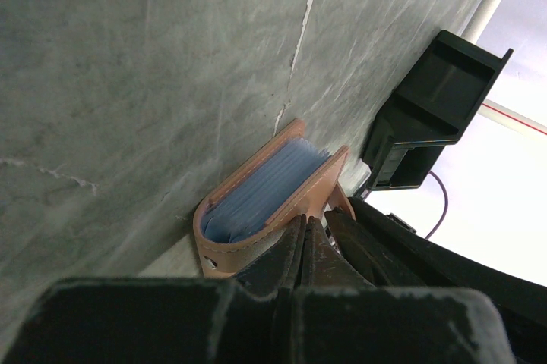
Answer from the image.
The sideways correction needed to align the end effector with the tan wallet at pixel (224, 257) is 2.8 cm left.
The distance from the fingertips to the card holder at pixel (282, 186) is 2.5 cm.
